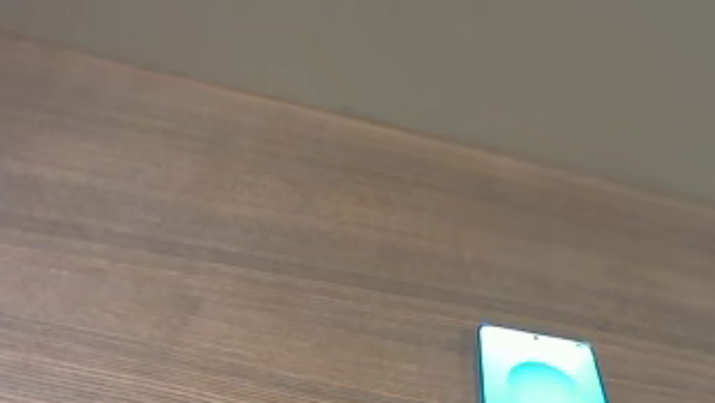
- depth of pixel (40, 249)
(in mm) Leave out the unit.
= 396
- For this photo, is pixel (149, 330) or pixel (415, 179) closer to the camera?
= pixel (149, 330)
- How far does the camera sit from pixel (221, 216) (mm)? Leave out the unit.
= 456
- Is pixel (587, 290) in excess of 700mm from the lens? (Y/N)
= N
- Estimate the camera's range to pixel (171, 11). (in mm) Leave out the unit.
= 604
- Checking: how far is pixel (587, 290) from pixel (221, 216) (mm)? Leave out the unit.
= 244
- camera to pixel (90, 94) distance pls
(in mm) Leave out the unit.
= 565
